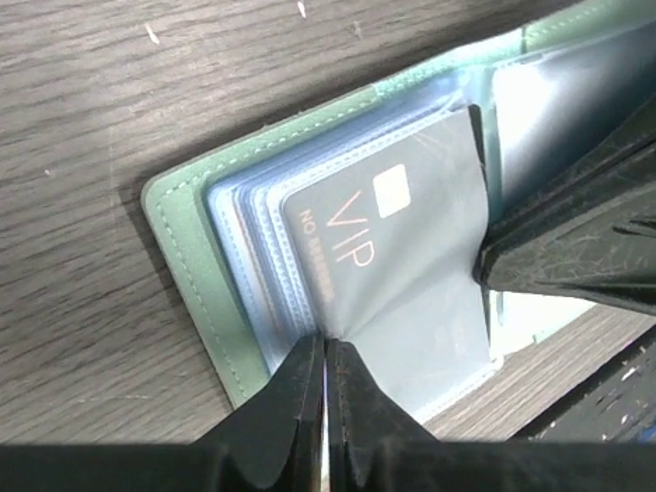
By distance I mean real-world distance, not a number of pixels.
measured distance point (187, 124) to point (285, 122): 22 mm
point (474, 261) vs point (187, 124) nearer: Point (187, 124)
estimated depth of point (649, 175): 144 mm
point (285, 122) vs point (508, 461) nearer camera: Point (508, 461)
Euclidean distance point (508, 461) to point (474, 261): 137 mm
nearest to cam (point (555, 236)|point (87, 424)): Point (87, 424)
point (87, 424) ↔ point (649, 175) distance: 142 mm
